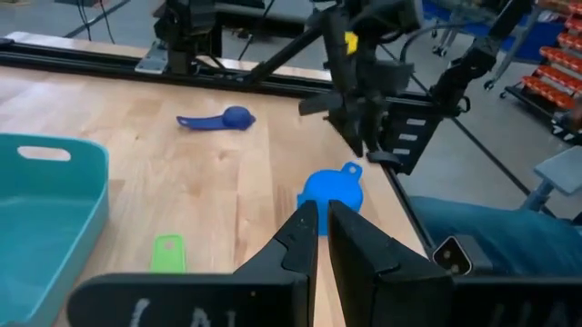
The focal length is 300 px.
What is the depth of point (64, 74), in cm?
53.5
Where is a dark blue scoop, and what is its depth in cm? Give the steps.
Location: (237, 119)
Edges: (176, 119), (255, 117)
Size in pixels = √((255 − 176)² + (119 − 117)²) = 79 px
Physical size ≈ 12.8 cm
Distance = focal length × physical size / size in pixels = 300 × 12.8 / 79 = 48.6 cm
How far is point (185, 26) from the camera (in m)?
0.522
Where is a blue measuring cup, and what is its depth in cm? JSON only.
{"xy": [330, 184], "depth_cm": 35.5}
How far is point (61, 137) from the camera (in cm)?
28.8
